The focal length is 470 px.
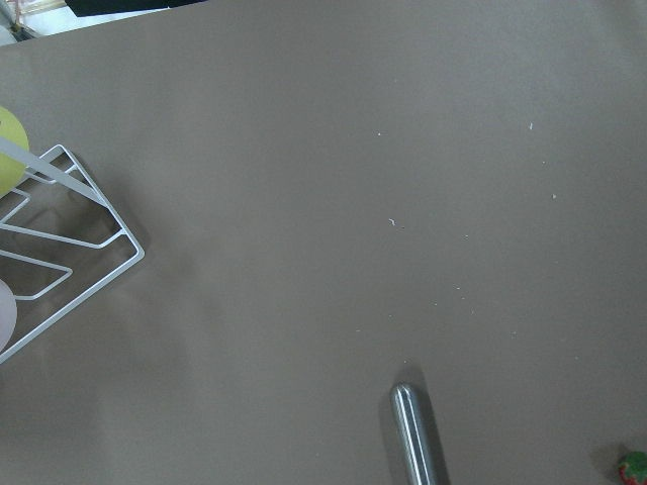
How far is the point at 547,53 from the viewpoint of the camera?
46.6cm

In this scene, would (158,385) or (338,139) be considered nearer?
(158,385)

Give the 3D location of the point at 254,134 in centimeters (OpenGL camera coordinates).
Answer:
(-6.7, 10.6, -45.1)

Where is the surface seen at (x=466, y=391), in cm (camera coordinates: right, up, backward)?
(12.5, -12.9, -41.3)

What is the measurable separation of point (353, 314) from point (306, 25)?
0.950ft

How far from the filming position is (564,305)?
425 millimetres

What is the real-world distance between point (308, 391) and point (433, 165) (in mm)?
238

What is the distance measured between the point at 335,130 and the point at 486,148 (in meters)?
0.146

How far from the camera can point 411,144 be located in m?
0.450

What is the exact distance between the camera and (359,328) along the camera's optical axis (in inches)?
16.58

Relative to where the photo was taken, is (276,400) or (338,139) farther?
(338,139)

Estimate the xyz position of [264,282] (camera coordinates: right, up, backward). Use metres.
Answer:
(-0.054, -0.034, -0.427)

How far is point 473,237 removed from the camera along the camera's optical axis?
0.435 m

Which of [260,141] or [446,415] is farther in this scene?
[260,141]

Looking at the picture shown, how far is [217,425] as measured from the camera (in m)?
0.407

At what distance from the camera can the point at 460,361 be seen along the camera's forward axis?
0.417m

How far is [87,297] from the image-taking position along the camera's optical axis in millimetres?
423

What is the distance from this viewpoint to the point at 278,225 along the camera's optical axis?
1.431 feet

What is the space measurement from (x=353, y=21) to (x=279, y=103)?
11.4cm

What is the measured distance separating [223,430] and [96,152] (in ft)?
0.933

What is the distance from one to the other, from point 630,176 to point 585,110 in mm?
76
